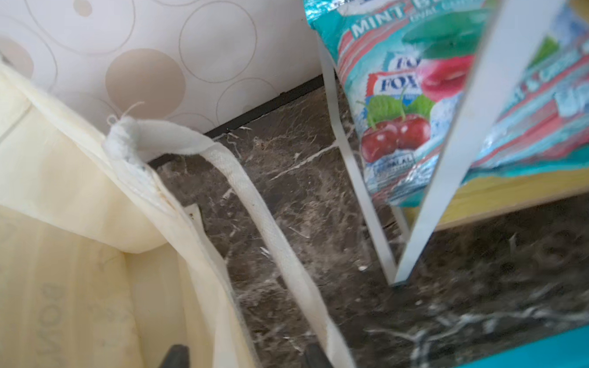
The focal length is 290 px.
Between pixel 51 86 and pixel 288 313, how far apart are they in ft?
1.265

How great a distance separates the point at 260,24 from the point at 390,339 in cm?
36.8

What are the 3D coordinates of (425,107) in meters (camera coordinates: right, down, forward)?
(0.066, -0.037, 0.169)

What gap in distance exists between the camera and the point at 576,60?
169mm

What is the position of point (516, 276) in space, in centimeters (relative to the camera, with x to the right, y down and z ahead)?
(19.8, 8.0, 30.6)

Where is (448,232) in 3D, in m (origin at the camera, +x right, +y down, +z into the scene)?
(0.153, 0.048, 0.331)

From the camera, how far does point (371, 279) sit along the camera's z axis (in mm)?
323

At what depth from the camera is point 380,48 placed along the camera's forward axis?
0.187m

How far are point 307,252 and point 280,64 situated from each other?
0.259 meters

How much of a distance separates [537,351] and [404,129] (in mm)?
143

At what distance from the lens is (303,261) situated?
34.1cm

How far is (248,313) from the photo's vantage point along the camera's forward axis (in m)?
0.326

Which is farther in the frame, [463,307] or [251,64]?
[251,64]

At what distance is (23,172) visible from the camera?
16.7cm

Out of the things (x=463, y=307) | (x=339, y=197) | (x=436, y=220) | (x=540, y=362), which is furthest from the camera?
(x=339, y=197)

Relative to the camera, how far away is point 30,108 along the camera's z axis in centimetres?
14.6

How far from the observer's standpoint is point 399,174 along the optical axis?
6.53 inches

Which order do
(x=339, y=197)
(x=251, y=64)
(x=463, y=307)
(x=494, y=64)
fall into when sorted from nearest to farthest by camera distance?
(x=494, y=64) < (x=463, y=307) < (x=339, y=197) < (x=251, y=64)

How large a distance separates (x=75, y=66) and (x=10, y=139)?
229 millimetres

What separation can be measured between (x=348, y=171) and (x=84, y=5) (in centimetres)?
34.1

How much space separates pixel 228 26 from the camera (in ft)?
1.211

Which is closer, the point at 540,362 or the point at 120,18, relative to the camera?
the point at 540,362

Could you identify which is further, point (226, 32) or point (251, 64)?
point (251, 64)
